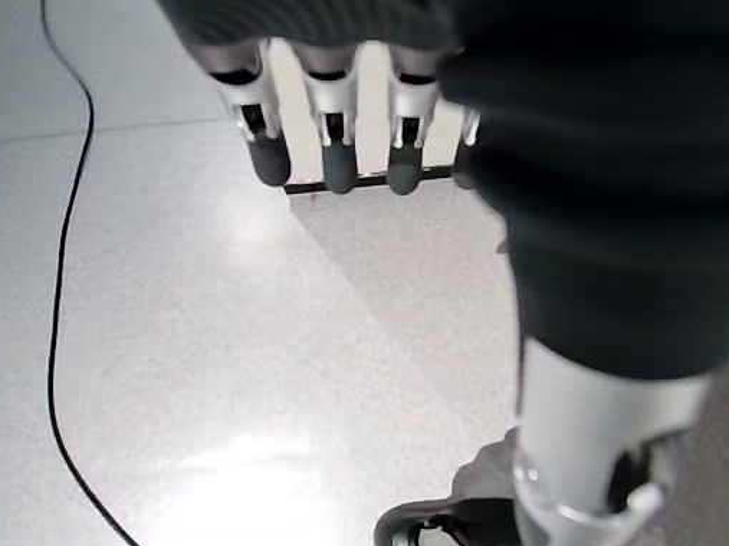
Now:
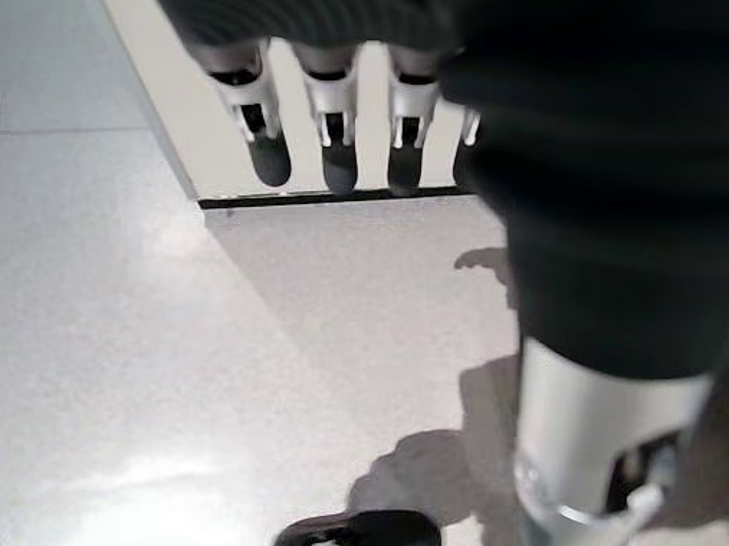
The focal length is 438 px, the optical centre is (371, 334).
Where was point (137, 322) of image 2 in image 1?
[234, 307]
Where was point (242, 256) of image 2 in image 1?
[330, 239]
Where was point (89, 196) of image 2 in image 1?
[184, 186]
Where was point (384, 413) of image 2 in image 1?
[482, 397]
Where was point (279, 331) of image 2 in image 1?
[370, 313]
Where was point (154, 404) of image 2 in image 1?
[254, 386]
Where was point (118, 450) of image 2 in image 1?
[223, 430]
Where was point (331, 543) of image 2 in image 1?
[440, 530]
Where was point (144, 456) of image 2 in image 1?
[247, 436]
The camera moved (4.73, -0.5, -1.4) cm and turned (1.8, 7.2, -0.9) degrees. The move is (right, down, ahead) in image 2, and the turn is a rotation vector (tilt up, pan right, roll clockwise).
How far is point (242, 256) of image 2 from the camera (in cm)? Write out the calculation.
Match in image 1: (330, 239)
Lens distortion: small
Without the rotation = (330, 239) rotated by (-1.8, -7.2, 0.9) degrees = (275, 251)
Disparity in x = 275 - 242 = 33 px
Pixels from centre = 275 - 371 = -96 px
Depth = (focal length * move right - pixels from centre * move ahead) / disparity = (438 * 4.73 - (-96) * (-1.4)) / 33 = (2071.74 - 134.4) / 33 = 1937.34 / 33 = 58.7 cm
